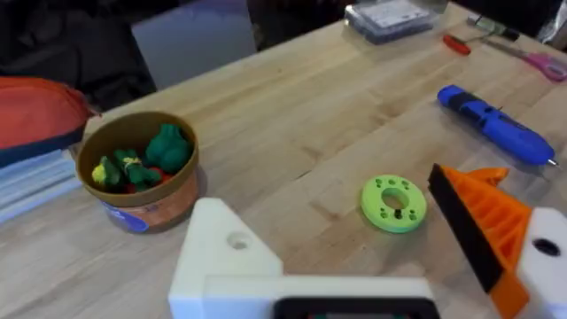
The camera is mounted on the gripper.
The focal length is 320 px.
Give me the depth of the spot at pixel column 51, row 62.
=> Looks like 45.9 inches.
Work out how far the spot at pixel column 319, row 229 is from the camera's viewpoint.
=> About 17.2 inches.
Which is closer: the spot at pixel column 93, row 84, the spot at pixel column 363, row 73?
=> The spot at pixel column 363, row 73 is nearer the lens.
Judging by depth only, is the spot at pixel column 55, row 145 nearer to the viewer than the spot at pixel column 85, row 63?
=> Yes.
Is distance camera to the spot at pixel column 484, row 84 smaller than 60 inches?
=> Yes.
